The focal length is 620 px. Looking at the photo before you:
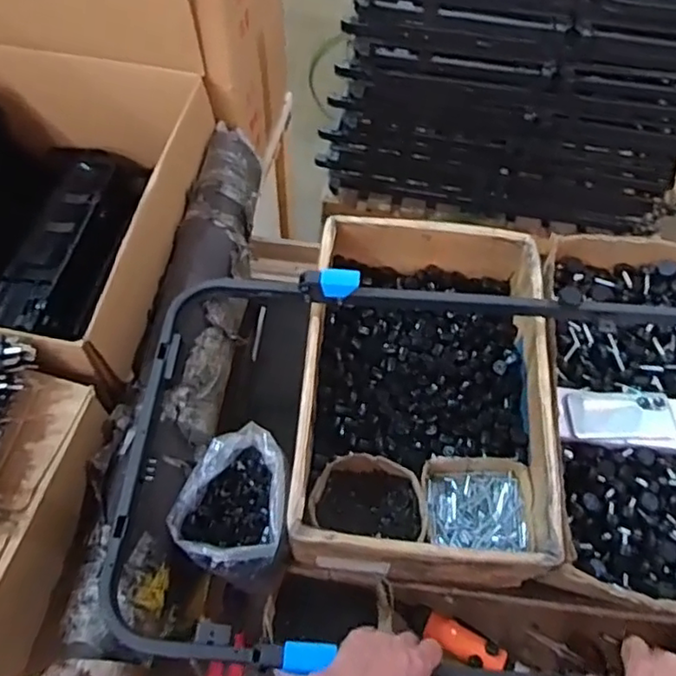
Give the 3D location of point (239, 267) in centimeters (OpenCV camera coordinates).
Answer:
(-15.5, -11.1, 97.5)

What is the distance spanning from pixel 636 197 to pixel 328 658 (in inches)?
72.94

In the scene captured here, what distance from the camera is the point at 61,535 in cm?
78.6

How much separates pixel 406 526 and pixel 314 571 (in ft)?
0.472

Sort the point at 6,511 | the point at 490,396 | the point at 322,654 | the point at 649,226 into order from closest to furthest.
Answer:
the point at 322,654
the point at 6,511
the point at 490,396
the point at 649,226

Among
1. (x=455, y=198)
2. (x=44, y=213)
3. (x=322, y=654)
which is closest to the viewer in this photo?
(x=322, y=654)

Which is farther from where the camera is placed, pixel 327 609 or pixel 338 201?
pixel 338 201

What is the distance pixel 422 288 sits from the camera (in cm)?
108.9

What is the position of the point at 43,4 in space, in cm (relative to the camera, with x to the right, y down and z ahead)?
(-47.1, -53.3, 99.2)

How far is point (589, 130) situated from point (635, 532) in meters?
1.518

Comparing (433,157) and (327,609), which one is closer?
(327,609)

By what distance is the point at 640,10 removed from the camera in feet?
4.458

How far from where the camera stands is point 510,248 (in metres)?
1.042

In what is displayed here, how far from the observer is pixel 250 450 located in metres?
0.854

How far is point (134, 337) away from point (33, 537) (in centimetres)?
29.9

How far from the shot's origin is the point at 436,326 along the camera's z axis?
1054 millimetres

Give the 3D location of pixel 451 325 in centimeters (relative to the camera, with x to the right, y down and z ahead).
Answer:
(19.5, -2.2, 106.2)

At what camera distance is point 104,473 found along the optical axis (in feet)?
2.643

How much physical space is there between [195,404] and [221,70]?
564mm

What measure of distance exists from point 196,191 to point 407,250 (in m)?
0.369

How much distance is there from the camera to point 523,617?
937 mm

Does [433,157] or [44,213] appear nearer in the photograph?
[44,213]

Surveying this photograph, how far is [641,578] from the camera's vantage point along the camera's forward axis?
862 millimetres
